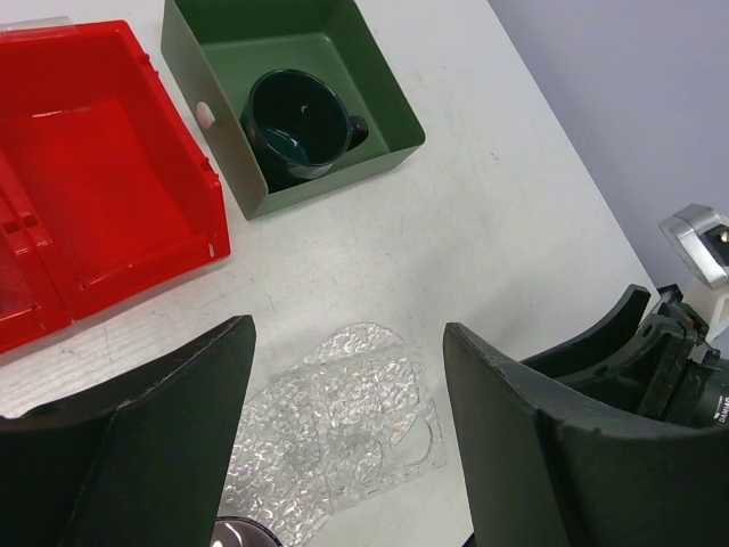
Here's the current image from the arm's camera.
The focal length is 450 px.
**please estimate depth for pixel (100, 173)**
About 35.4 cm.

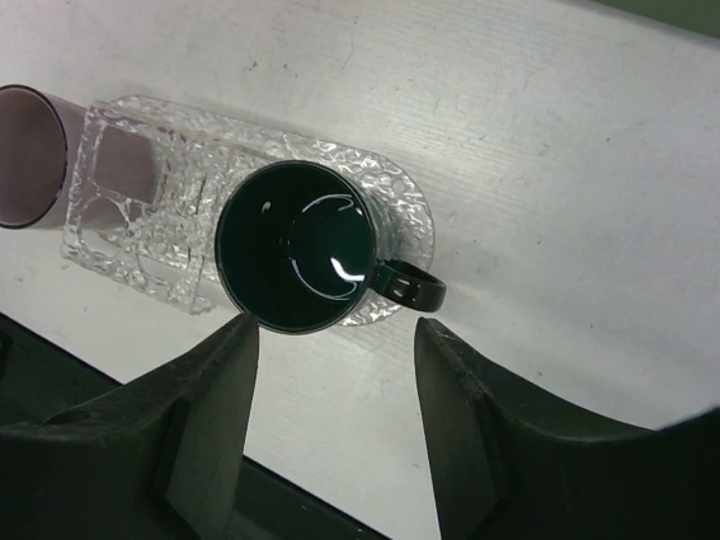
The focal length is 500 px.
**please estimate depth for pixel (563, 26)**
About 29.0 cm.

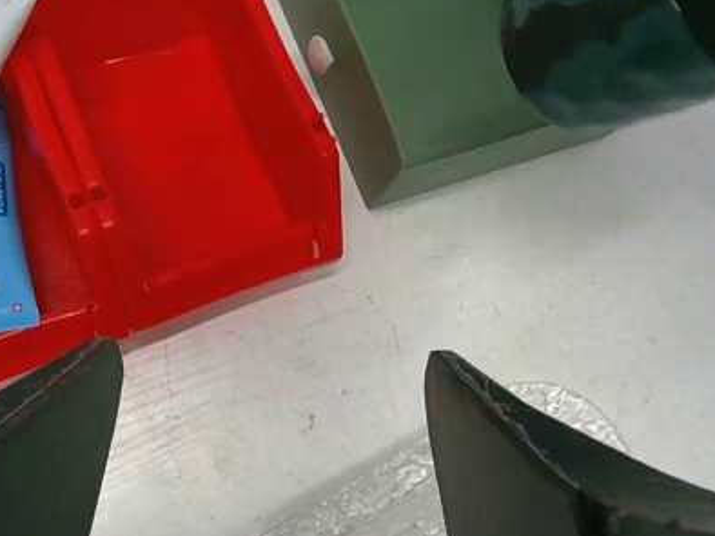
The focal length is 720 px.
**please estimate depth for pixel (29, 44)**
About 32.5 cm.

